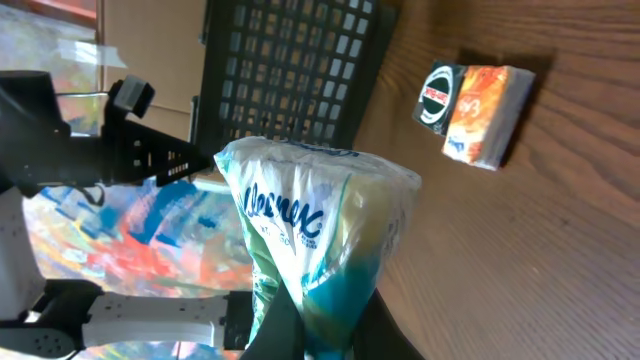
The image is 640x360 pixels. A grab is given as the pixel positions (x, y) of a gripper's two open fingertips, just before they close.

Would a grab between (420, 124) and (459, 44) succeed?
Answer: No

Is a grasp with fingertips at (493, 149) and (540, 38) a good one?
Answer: No

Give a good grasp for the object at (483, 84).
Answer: [[459, 165], [513, 62]]

